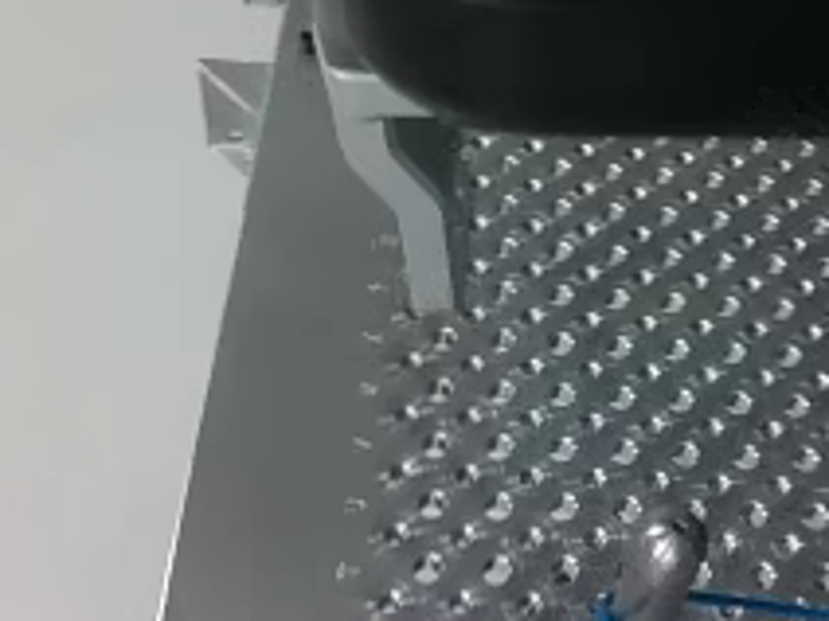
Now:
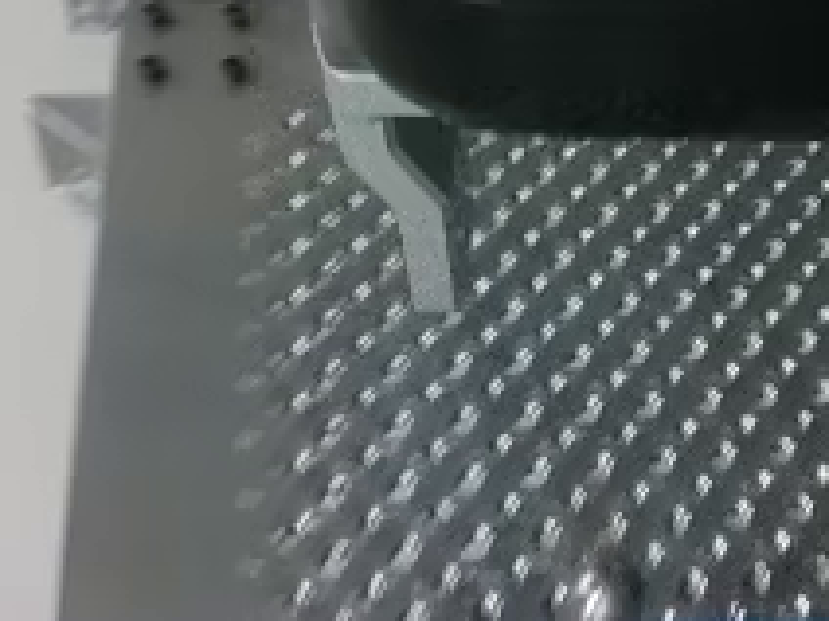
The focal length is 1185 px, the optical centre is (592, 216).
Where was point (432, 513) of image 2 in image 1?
[524, 477]
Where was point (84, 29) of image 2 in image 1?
[255, 0]
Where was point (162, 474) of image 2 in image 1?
[285, 410]
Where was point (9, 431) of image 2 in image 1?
[155, 357]
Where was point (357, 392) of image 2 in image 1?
[467, 357]
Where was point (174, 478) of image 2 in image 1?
[295, 415]
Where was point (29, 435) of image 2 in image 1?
[171, 363]
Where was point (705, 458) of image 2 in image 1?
[788, 459]
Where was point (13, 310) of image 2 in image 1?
[168, 250]
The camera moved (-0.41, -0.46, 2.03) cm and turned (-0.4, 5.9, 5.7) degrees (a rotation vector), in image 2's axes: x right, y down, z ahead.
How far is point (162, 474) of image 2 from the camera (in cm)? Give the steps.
Match in image 1: (285, 410)
Lens distortion: small
Without the rotation = (285, 410) rotated by (0.4, -5.9, -5.7) degrees = (173, 444)
Shift in y = 444 - 474 = -30 px
Pixels from centre = 444 - 216 = 228 px
Depth = (focal length * move down - pixels from centre * move ahead) / shift = (1185 * (-0.46) - 228 * 2.03) / (-30) = (-545.1 - 462.84) / (-30) = -1007.94 / (-30) = 33.6 cm
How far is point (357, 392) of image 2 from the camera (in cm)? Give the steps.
Match in image 1: (467, 357)
Lens distortion: small
Without the rotation = (467, 357) rotated by (0.4, -5.9, -5.7) degrees = (357, 369)
Shift in y = 369 - 392 = -23 px
Pixels from centre = 369 - 216 = 153 px
Depth = (focal length * move down - pixels from centre * move ahead) / shift = (1185 * (-0.46) - 153 * 2.03) / (-23) = (-545.1 - 310.59) / (-23) = -855.69 / (-23) = 37.2 cm
